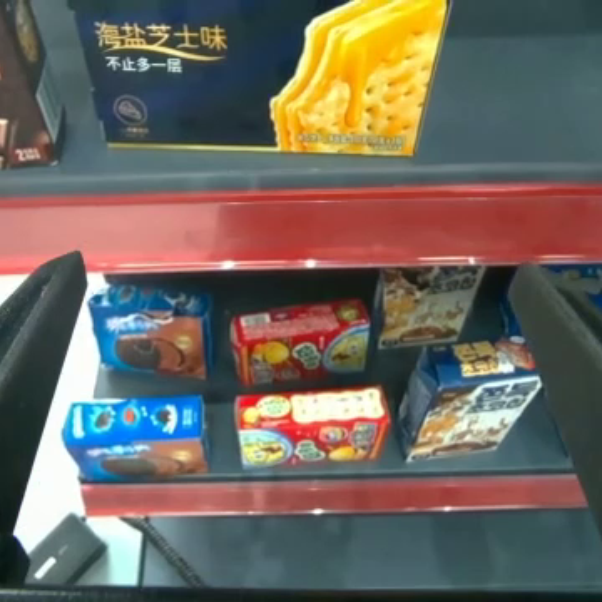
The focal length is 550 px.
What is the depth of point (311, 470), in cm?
56.8
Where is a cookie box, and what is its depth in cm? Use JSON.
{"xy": [132, 437], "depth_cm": 51.0}
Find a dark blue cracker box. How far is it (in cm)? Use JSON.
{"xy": [151, 320], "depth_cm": 58.6}
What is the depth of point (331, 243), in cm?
27.3
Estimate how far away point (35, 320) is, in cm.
10.1
